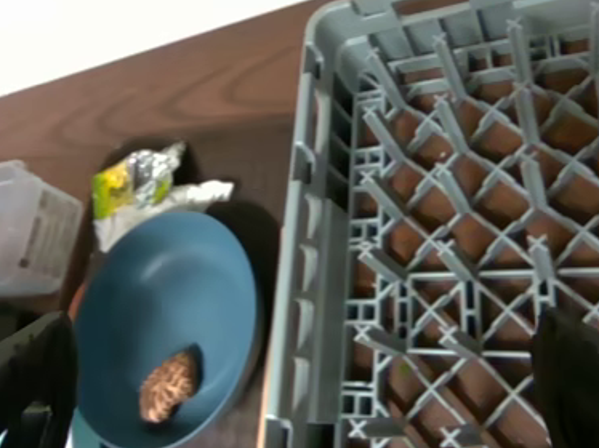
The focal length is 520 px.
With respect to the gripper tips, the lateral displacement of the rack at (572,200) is 188 millimetres to the right.
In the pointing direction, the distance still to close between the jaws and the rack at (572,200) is 260 millimetres.
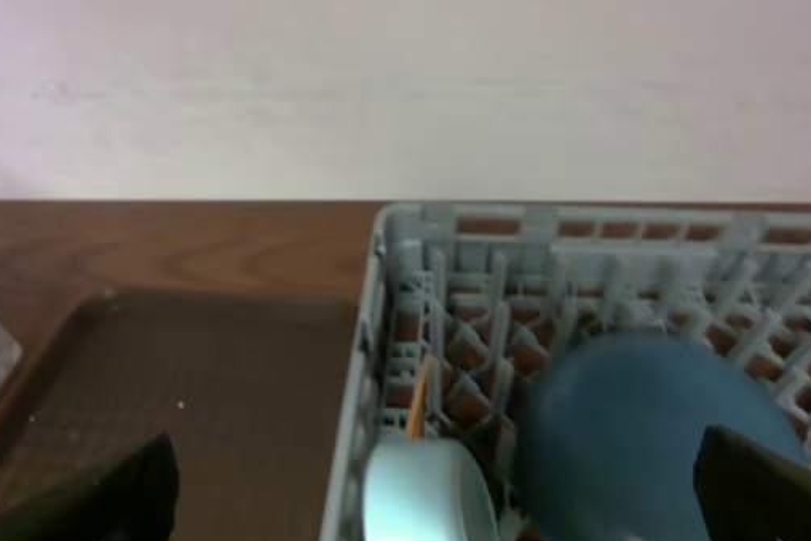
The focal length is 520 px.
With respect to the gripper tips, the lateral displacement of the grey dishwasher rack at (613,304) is 171 millimetres to the right.
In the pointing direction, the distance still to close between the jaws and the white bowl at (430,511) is 129 millimetres.
